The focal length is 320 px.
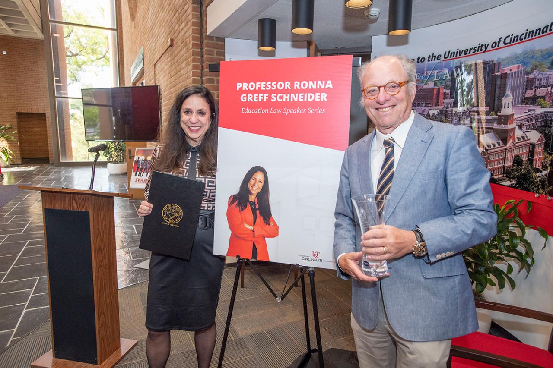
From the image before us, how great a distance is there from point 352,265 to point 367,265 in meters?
0.09

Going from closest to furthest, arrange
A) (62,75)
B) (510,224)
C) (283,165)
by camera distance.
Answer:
(283,165)
(510,224)
(62,75)

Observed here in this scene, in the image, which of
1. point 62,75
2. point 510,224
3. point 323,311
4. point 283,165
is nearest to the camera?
point 283,165

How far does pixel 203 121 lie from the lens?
5.38ft

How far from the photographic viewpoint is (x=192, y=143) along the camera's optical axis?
5.54 feet

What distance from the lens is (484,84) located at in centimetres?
271

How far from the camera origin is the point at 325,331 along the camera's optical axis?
245 centimetres

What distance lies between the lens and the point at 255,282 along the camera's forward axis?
3.30 m

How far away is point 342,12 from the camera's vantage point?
3299 millimetres

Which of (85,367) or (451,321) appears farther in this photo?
(85,367)

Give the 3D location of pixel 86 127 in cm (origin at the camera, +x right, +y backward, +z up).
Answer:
(-360, -610, 107)

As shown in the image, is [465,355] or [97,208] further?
[97,208]

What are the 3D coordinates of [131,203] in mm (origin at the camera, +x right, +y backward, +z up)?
(-3065, -6809, -411)

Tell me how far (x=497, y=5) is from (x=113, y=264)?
3650 millimetres

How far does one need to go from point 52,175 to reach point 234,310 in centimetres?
992

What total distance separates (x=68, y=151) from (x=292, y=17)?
13089 millimetres

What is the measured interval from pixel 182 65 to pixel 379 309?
4319 millimetres

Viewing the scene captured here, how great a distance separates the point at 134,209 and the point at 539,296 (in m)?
6.18

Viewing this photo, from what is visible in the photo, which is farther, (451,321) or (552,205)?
(552,205)

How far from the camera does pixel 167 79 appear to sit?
5629mm

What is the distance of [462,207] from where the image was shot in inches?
40.8

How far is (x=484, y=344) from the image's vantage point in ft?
4.85

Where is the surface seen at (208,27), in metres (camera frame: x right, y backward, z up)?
(-0.82, -3.84, 1.87)
